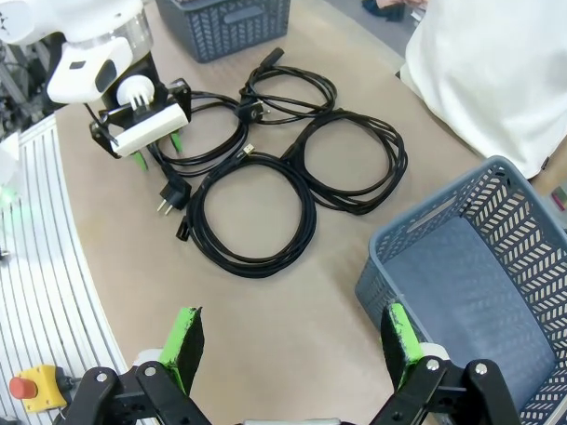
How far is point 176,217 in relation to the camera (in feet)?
1.435

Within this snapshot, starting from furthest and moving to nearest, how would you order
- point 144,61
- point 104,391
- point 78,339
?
point 78,339
point 144,61
point 104,391

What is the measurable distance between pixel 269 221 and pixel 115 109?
23.3cm

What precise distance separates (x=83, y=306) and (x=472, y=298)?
613mm

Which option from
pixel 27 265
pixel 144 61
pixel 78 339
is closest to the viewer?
pixel 144 61

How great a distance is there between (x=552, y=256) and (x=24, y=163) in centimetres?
103.4

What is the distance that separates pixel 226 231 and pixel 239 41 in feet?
1.261

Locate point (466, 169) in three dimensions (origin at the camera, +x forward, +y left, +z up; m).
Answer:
(0.478, -0.291, 0.069)

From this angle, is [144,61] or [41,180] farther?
[41,180]

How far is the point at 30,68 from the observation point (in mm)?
1466

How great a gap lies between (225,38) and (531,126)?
548 mm

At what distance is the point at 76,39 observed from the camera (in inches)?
9.42

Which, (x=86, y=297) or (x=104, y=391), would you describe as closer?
(x=104, y=391)

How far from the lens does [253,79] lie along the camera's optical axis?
545mm

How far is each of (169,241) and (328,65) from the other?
0.421 m

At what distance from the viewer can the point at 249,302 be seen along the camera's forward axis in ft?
1.266

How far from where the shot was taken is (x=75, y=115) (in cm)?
53.3

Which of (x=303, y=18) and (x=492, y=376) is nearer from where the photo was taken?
(x=492, y=376)

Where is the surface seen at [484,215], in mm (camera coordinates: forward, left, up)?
(398, -271, -3)

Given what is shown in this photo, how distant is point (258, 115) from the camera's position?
50.0 cm

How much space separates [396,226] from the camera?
29.6 centimetres

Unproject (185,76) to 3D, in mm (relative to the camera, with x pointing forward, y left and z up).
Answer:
(571, 181, 252)

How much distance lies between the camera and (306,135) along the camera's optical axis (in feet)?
1.590
